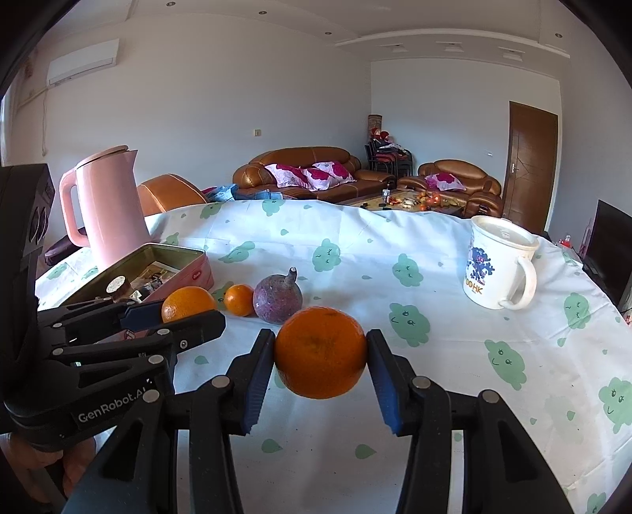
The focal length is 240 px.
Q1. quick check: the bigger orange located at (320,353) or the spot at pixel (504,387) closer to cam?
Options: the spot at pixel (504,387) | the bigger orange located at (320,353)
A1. the bigger orange located at (320,353)

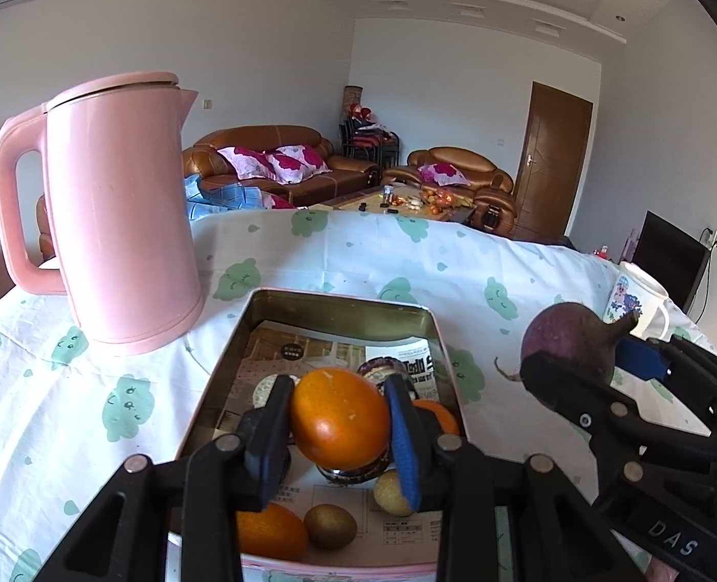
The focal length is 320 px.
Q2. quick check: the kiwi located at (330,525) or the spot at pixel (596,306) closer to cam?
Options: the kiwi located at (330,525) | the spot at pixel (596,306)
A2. the kiwi located at (330,525)

